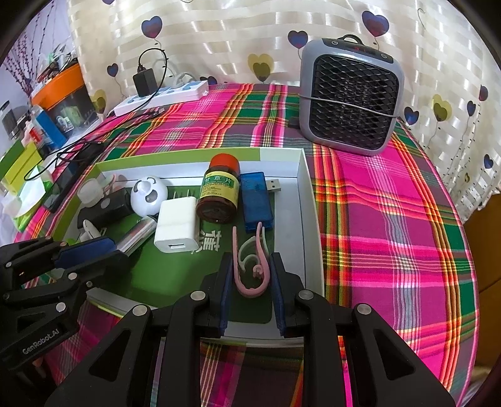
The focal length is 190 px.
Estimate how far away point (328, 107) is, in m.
0.17
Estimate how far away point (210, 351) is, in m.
0.10
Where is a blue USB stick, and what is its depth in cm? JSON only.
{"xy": [256, 202], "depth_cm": 14.6}
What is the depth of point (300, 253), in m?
0.14
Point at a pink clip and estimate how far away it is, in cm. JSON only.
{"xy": [260, 270], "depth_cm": 11.4}
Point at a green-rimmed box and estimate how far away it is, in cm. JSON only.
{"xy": [155, 283], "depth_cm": 12.6}
